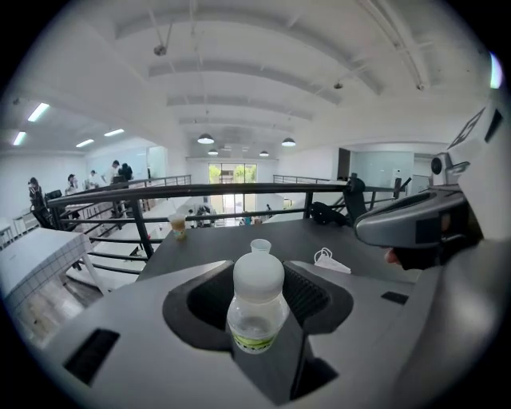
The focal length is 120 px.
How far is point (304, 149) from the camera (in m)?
5.486
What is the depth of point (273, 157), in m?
7.755
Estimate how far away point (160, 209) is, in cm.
334.6
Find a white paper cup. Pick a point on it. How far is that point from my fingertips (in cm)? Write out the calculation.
Where the fingertips would meet: pixel (266, 259), depth ≈ 11.0 cm
White paper cup: pixel (259, 244), depth ≈ 46.7 cm
Ahead = object depth - fingertip depth = 46.7 - 11.0 = 35.7 cm
Right of the fingertips ≈ 0.1 cm
Down from the fingertips ≈ 10.8 cm
Total distance = sqrt(ahead^2 + right^2 + down^2) = sqrt(35.7^2 + 0.1^2 + 10.8^2) = 37.3 cm
